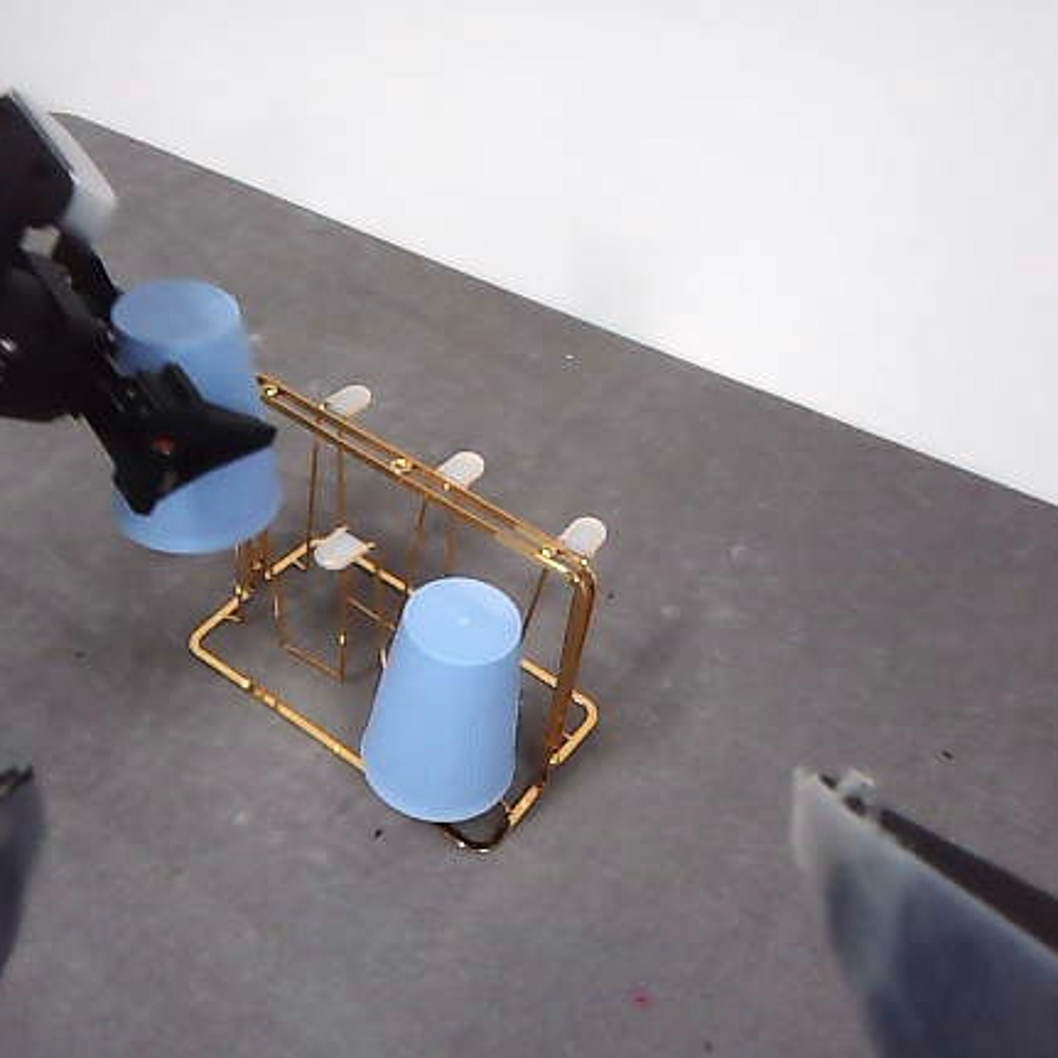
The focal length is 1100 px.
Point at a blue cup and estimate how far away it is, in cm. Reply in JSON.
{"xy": [438, 747], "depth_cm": 52.9}
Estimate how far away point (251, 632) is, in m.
0.685
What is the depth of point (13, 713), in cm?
62.9
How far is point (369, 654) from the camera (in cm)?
68.3
